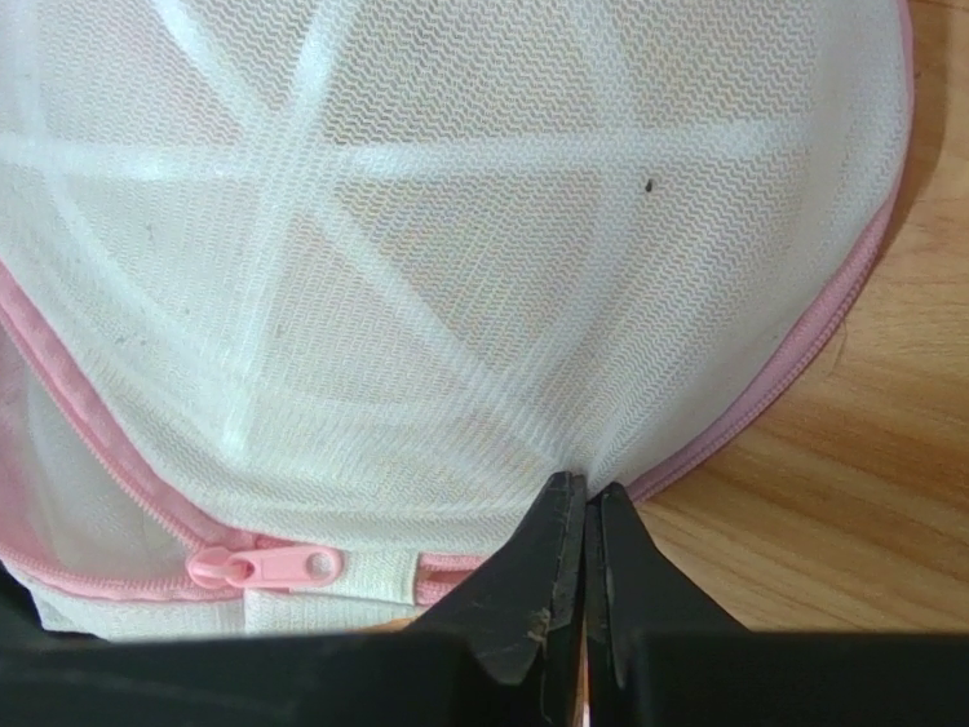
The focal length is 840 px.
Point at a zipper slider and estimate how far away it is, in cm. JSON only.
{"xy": [308, 564], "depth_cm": 15.6}
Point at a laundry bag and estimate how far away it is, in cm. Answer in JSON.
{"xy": [411, 213], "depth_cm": 11.1}
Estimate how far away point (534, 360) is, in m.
0.124
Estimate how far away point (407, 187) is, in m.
0.109
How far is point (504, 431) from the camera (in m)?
0.131
